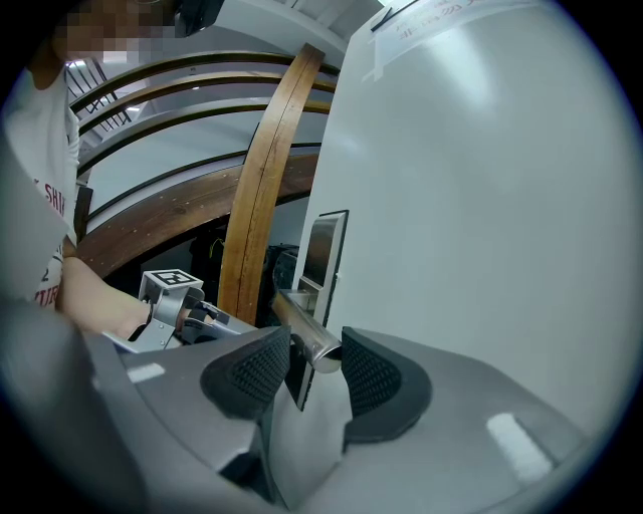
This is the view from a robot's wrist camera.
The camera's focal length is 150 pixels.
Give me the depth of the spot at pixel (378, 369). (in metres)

~0.068 metres.

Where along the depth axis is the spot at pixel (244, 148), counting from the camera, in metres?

~1.623 metres.

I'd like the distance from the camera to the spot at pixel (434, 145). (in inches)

~3.9 inches.

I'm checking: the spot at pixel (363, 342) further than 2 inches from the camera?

Yes.

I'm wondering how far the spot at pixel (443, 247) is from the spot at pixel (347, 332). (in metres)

~0.093 metres.

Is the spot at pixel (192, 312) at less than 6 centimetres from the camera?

No.

